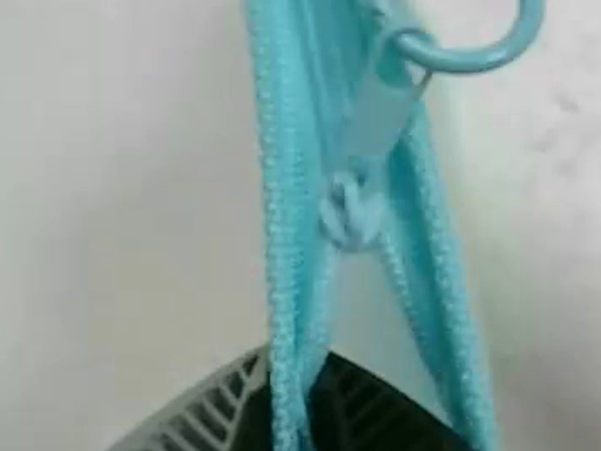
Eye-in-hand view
<question>depth from camera for pixel (137, 59)
Give it in mm. Reply in plain English.</question>
<answer>About 394 millimeters from the camera.</answer>
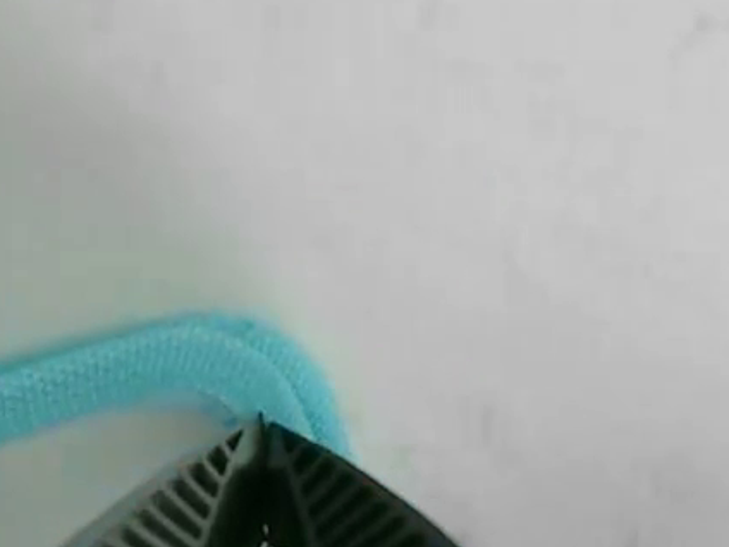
<question>depth from camera for the pouch located at (104, 374)
Give it in mm. Reply in plain English.</question>
<answer>About 151 millimeters from the camera.</answer>
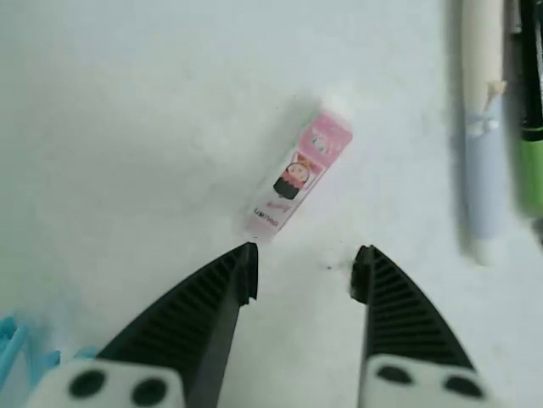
<question>depth from camera for the pink eraser located at (297, 174)
Give it in mm. Reply in plain English.</question>
<answer>About 169 millimeters from the camera.</answer>
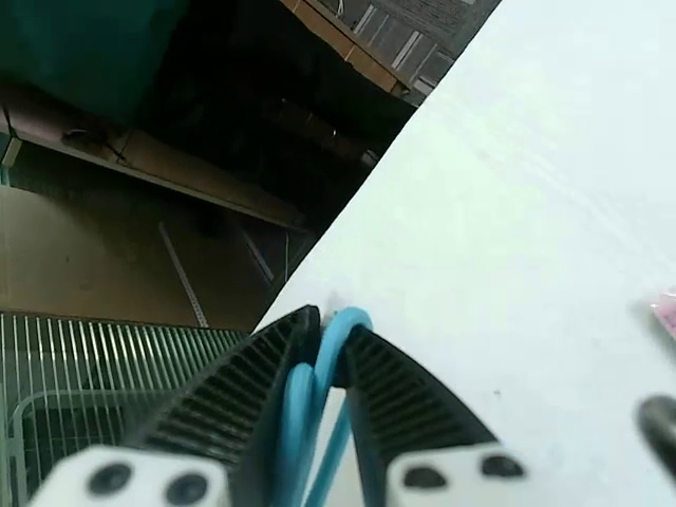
<question>depth from camera for pixel (449, 459)
Give it in mm. Reply in plain English.</question>
<answer>About 79 millimeters from the camera.</answer>
